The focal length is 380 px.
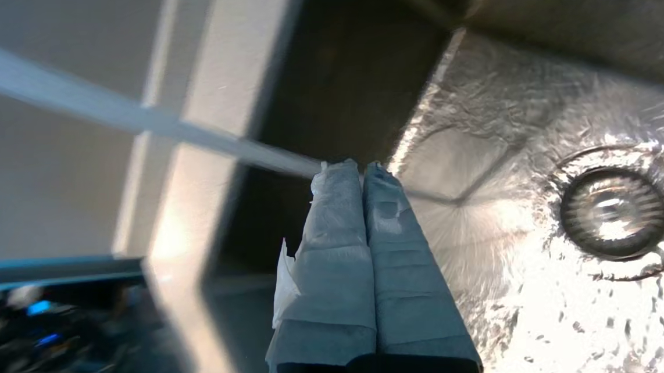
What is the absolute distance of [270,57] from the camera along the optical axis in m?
0.36

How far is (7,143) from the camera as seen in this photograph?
421mm

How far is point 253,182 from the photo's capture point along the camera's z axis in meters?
0.42

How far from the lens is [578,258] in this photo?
36.4 cm

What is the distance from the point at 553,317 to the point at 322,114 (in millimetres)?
323

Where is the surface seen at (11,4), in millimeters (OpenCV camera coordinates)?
(-318, -181, 365)

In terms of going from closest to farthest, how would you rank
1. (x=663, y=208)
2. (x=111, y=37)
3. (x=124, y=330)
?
(x=663, y=208), (x=111, y=37), (x=124, y=330)

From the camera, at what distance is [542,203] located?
388mm

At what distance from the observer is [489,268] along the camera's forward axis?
0.42 m

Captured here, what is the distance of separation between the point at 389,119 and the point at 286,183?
6.38 inches

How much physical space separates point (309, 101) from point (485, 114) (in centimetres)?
19.9

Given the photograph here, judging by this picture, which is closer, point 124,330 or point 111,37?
point 111,37

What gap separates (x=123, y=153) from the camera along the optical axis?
0.51 metres

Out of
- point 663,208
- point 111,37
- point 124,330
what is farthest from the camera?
point 124,330

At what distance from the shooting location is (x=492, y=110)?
16.69 inches

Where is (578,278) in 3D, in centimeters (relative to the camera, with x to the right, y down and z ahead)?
(23.9, 9.0, 36.3)

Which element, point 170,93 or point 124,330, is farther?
point 124,330

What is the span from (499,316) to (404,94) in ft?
0.95

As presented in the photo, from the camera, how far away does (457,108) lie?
1.482 ft

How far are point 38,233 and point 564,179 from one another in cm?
64.5

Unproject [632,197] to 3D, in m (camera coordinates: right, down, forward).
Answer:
(0.267, 0.010, 0.336)

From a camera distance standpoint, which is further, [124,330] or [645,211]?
[124,330]

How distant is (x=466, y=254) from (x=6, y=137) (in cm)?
54.9
